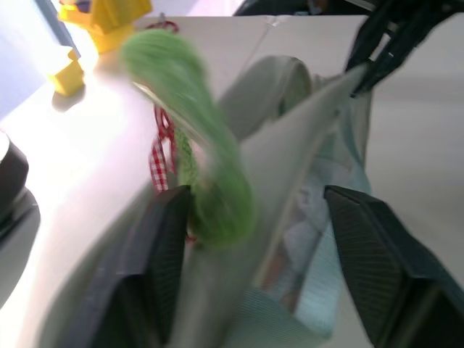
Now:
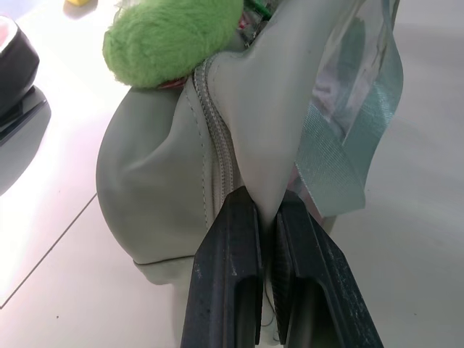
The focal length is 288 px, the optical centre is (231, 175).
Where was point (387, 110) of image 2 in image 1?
hidden
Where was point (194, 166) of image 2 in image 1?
out of view
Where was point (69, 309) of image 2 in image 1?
out of view
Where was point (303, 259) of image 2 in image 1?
on the gripper
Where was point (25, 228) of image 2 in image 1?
out of view
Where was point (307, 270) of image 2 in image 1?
on the gripper
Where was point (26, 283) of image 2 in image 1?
out of view
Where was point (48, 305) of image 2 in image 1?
out of view
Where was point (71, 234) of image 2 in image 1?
out of view
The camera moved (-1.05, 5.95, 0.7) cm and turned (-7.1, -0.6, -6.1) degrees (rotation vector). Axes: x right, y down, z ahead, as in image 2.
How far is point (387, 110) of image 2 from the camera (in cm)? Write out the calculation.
Match in image 1: hidden, so can't triangulate
Estimated depth ≈ 20.3 cm
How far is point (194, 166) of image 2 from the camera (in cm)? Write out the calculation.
Match in image 1: out of view, so can't triangulate
Estimated depth ≈ 10.3 cm
